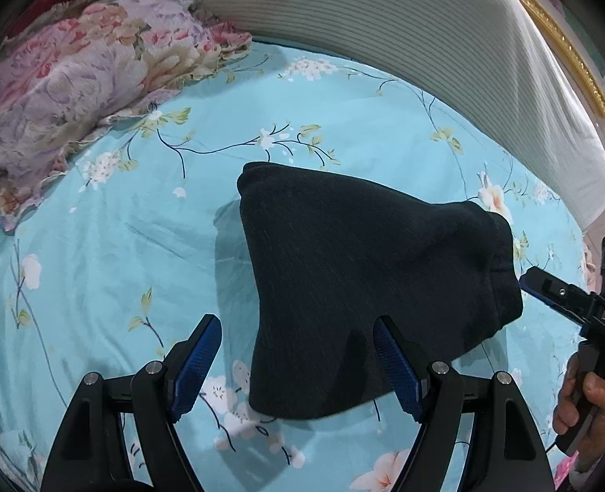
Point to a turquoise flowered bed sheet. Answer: (x=104, y=245)
